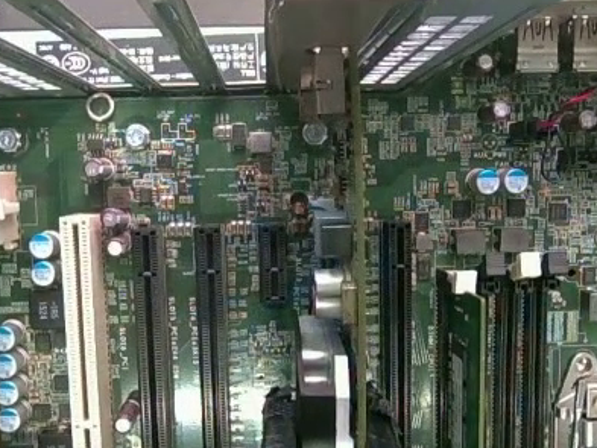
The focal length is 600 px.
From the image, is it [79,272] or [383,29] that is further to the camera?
[79,272]

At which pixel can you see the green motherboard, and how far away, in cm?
(189, 161), 19.8 cm

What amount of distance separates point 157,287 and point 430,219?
9.5 cm

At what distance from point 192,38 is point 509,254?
0.428ft

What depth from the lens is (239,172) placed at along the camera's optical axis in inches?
7.83

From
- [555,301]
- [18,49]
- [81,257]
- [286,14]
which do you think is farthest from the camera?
[555,301]

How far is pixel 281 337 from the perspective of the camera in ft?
0.67

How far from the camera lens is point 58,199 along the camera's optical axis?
7.73 inches

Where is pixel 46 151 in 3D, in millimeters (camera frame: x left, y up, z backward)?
(83, 24, -195)

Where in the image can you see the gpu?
(324,375)

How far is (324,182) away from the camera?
20.1 centimetres

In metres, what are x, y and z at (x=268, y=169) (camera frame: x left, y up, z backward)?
(0.010, 0.018, -0.199)

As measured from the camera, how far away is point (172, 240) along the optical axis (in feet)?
0.65

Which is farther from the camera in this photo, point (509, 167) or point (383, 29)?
point (509, 167)

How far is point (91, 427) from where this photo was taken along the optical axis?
0.625 ft

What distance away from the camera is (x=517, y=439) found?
0.21 metres

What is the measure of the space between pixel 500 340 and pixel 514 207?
0.151 ft

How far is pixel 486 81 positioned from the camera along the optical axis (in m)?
0.20

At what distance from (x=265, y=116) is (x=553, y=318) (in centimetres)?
12.1
